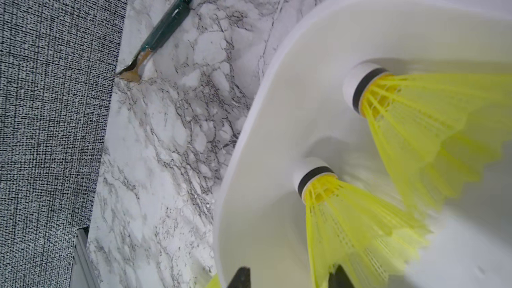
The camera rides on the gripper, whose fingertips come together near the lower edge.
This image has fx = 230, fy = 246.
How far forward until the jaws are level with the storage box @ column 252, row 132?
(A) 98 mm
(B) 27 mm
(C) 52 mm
C
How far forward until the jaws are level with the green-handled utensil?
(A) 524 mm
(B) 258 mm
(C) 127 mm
B
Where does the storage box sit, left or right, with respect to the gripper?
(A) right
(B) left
B
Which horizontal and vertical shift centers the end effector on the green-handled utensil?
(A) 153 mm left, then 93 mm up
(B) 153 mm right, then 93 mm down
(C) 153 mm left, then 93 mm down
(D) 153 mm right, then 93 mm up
A
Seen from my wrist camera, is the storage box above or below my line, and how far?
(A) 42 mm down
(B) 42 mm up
B
